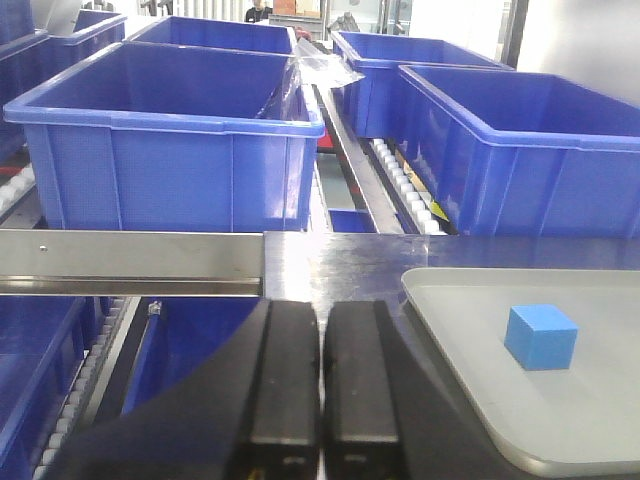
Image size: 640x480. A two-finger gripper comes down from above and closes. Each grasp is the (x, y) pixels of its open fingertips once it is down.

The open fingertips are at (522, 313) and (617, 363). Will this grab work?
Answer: No

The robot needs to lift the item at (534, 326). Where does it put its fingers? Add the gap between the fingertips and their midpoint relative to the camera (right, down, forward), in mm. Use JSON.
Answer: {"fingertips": [[495, 322], [589, 377]], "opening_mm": 81, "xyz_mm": [177, 100, 383]}

